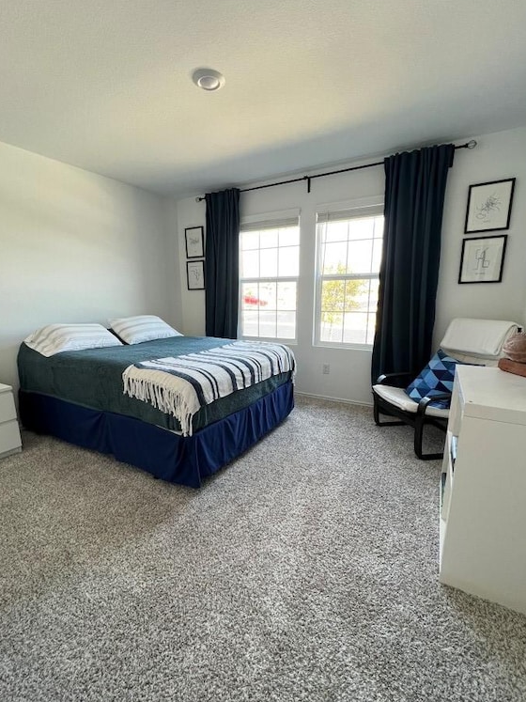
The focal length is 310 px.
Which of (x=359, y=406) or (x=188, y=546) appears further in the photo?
(x=359, y=406)

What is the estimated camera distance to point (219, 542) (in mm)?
1525

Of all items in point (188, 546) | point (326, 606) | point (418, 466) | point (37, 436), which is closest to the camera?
point (326, 606)

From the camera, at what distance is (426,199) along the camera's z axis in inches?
112

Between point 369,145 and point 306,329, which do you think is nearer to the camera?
point 369,145

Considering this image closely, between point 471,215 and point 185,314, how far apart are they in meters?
3.47

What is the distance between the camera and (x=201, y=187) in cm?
386

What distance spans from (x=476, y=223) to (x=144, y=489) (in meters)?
3.38

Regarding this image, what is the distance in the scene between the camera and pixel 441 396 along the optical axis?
241cm

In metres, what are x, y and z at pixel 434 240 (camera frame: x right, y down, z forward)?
(1.52, -0.98, 2.88)

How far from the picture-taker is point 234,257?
12.7ft

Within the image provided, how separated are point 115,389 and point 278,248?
2.55 m

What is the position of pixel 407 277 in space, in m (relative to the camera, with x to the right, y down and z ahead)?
(1.35, -0.68, 3.01)

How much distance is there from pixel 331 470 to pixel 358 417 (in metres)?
1.03

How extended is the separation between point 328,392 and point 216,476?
192 cm

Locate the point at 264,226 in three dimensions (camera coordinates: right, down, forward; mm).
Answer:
(1, -1458, 3730)

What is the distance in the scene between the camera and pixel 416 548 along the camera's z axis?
1522mm

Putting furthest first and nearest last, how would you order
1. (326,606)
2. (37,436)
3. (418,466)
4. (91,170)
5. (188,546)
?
(91,170), (37,436), (418,466), (188,546), (326,606)

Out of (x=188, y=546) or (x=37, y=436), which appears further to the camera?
(x=37, y=436)

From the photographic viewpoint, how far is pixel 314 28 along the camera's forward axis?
1.60 meters

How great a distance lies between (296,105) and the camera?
2.23 meters

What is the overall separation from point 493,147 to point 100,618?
4.00 meters

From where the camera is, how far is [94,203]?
3.37m
